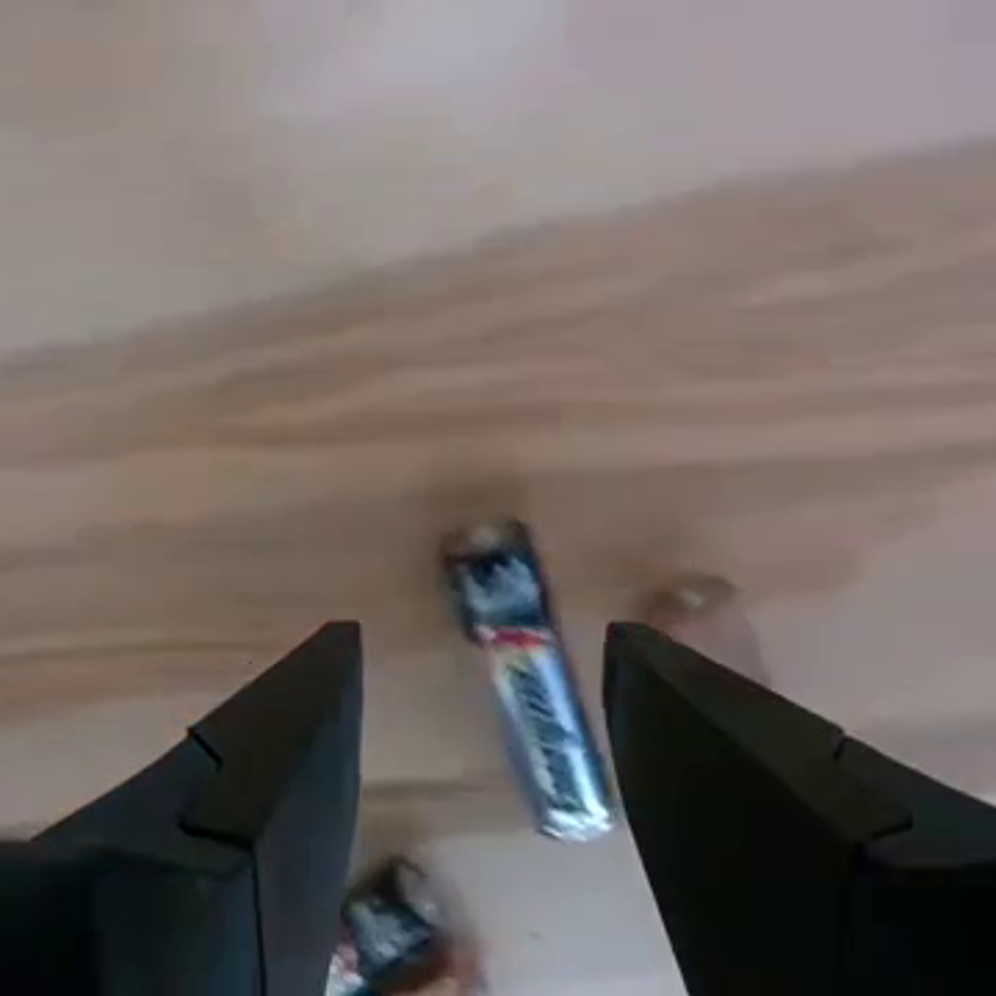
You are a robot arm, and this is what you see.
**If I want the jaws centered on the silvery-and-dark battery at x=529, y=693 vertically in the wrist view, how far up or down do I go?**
Down: 1.5 cm.

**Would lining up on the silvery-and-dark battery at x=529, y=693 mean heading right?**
Yes.

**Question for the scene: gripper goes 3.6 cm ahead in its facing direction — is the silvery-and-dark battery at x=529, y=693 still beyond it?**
No.

